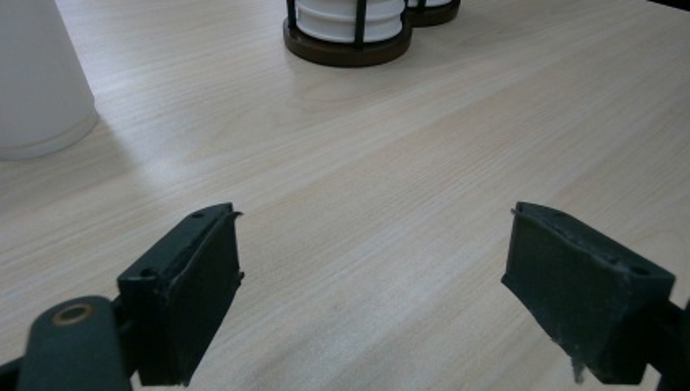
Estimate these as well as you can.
- How far away from the viewer does the surface at (70, 77) sit? Reply in plain English.
- Close to 18 cm.
- When you look at this picture and think about how far things are from the camera, which would you say is nearer, the surface at (145, 277) or the surface at (435, 199)? Reply in plain English.
- The surface at (145, 277), I think.
- Is the surface at (362, 69) set back farther from the camera than the surface at (453, 194)? Reply YES or NO.
- YES.
- The surface at (567, 123) vs the surface at (98, 163): is the first one nearer the camera? Reply YES or NO.
- NO.
- Please determine how far apart the surface at (435, 199) and the surface at (567, 123) are. Reply in plain English.
- Straight line: 12 cm.
- I want to know how far the surface at (145, 277) is from the surface at (98, 163). Reply in plain English.
- Approximately 16 cm.
- how far apart the surface at (453, 194) and the surface at (70, 77)
Reply in plain English.
- It's about 21 cm.
